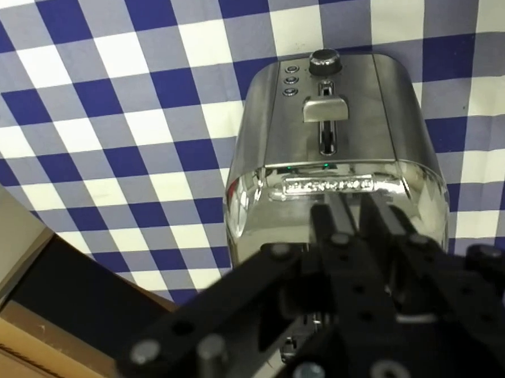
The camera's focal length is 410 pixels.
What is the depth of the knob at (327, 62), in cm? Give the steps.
Physical span ≈ 2.5 cm
Opposite edges: (309, 62), (341, 62)
Span in the image = 341 − 309 = 32 px
Distance from the camera = focal length × physical span ÷ span in the image = 410 × 2.5 ÷ 32 = 32.0 cm
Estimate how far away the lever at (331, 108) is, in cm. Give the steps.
Physical span ≈ 2.7 cm
Opposite edges: (303, 110), (347, 107)
Span in the image = √((347 − 303)² + (110 − 107)²) = 44 px
Distance from the camera = focal length × physical span ÷ span in the image = 410 × 2.7 ÷ 44 = 25.2 cm
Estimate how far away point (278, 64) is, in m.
0.359
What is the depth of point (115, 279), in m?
0.838
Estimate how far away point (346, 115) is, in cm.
25.3
